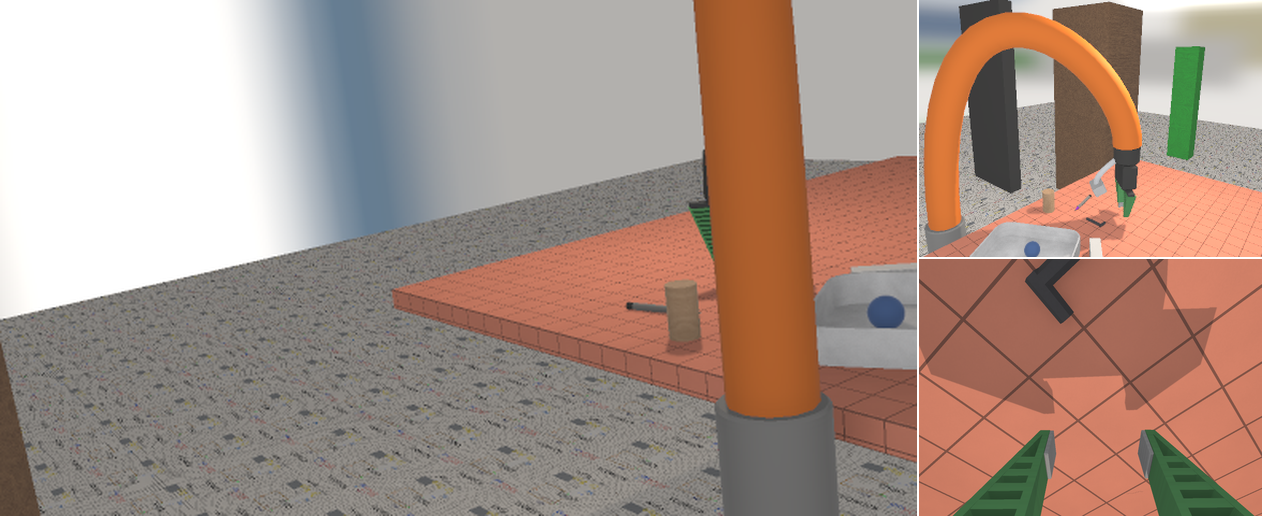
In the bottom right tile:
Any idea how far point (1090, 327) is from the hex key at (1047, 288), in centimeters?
approx 2.5 cm
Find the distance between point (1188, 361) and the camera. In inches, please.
Roughly 4.0 in.
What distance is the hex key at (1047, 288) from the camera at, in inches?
I'd estimate 3.0 in.
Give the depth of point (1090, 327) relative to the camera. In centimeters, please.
9.0 cm.
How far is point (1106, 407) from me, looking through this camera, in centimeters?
11.2 cm from the camera.
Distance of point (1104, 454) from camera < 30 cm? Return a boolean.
true
